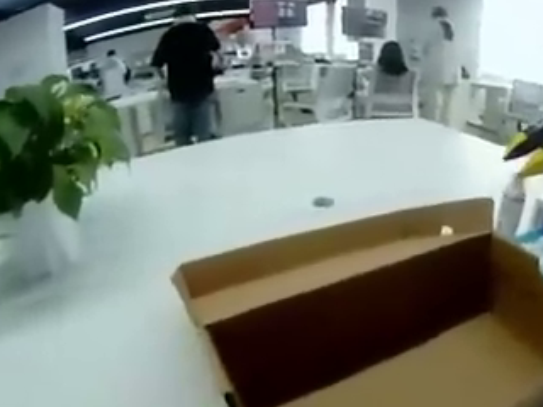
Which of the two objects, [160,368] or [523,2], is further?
[523,2]

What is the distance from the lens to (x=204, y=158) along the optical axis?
0.927 meters

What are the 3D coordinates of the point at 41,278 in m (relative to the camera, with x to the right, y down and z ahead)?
(-0.380, 0.095, 0.488)

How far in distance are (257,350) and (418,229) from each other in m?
0.283

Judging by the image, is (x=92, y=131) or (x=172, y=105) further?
(x=172, y=105)

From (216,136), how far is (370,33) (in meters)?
1.997

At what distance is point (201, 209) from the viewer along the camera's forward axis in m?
0.633

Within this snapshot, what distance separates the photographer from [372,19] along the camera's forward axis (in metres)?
3.472

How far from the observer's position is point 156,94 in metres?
2.950

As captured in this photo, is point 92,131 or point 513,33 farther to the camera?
point 513,33

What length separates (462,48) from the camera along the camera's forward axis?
4757mm

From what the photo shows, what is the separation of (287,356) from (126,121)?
312.5 centimetres

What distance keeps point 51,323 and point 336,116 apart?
2645mm

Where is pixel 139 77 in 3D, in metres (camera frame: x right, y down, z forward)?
(-2.293, -2.215, 5.612)

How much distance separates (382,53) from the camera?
2934mm

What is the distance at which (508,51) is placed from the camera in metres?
4.138

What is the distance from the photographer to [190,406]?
0.266 m
